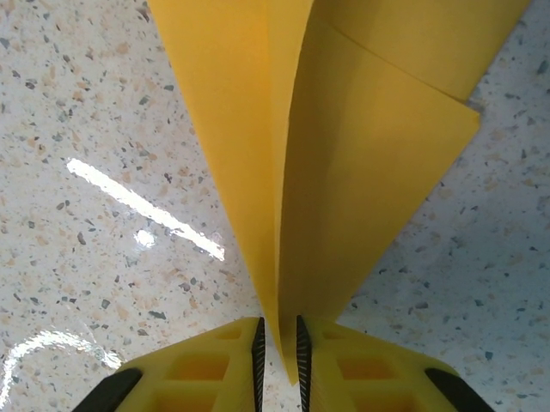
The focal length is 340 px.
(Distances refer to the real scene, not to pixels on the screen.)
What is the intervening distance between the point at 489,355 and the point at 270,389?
69mm

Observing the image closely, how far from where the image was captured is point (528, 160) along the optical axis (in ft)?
0.28

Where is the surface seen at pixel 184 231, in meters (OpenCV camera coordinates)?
(-0.028, 0.007, 0.101)

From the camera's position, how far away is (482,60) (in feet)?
0.27

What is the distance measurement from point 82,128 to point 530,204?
12.7cm

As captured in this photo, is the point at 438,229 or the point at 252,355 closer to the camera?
the point at 252,355

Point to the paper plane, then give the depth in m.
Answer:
(361, 154), 0.089 m

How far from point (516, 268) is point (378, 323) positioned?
0.136 ft

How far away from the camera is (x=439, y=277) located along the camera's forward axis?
0.10 m

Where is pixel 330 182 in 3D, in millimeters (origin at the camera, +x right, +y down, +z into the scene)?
(15, -7, 92)

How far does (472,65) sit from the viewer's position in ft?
0.27

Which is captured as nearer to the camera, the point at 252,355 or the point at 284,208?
the point at 252,355

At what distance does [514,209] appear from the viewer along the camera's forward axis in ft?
0.29

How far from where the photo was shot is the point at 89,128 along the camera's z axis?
0.10 meters

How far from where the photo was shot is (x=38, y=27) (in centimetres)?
9.2

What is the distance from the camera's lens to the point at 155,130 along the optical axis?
0.10 meters

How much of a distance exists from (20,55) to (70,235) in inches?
2.11
